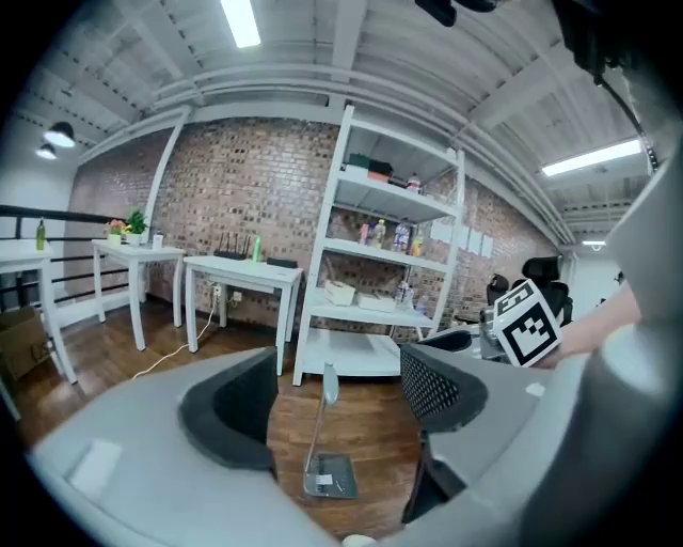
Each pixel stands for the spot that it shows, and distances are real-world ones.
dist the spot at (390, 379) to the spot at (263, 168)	2.3 m.
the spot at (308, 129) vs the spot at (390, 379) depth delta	0.2 m.
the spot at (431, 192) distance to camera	1.6 m.
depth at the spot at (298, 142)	1.4 m.
